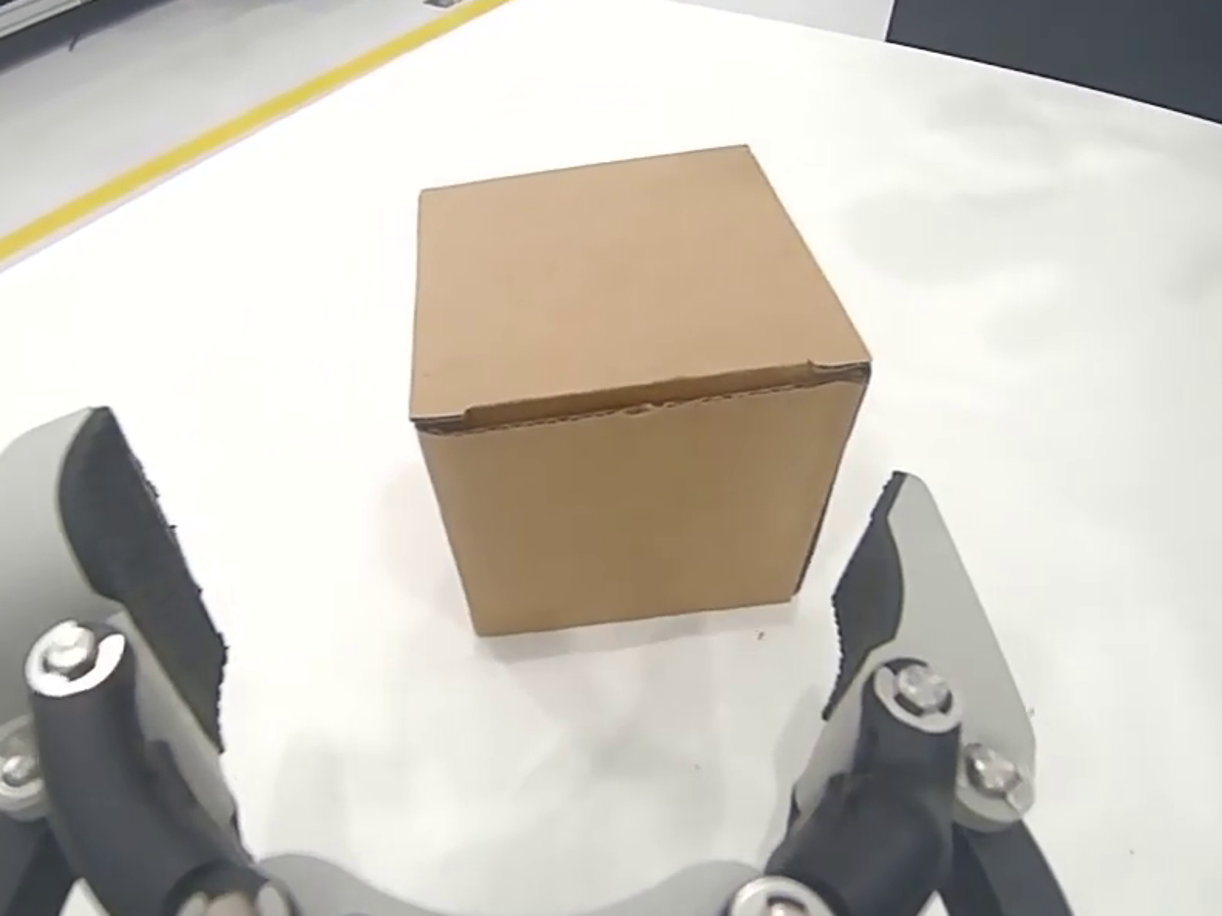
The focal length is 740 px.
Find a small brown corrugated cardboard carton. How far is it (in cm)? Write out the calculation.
Position in the image: (637, 385)
Edge pixels: (413, 417), (868, 360)
Span in the image = sqrt((868 - 413)^2 + (417 - 360)^2) = 459 px
Physical span ≈ 7.9 cm
Distance = focal length * physical span / span in the image = 740 * 7.9 / 459 = 12.7 cm
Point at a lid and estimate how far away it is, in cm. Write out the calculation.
Position in the image: (651, 278)
Edge pixels: (416, 312), (812, 258)
Span in the image = sqrt((812 - 416)^2 + (312 - 258)^2) = 400 px
Physical span ≈ 7.9 cm
Distance = focal length * physical span / span in the image = 740 * 7.9 / 400 = 14.6 cm
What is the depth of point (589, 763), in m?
0.169
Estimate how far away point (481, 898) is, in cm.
15.4
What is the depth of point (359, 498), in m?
0.229
